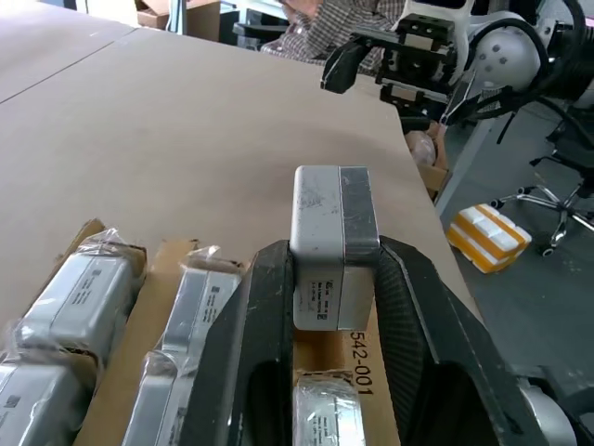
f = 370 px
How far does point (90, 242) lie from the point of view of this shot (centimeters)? 15.3
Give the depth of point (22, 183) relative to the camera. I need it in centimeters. 23.5
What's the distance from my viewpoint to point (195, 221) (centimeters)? 24.1
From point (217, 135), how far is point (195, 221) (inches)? 4.9
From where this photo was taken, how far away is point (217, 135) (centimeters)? 33.5
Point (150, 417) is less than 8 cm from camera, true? no
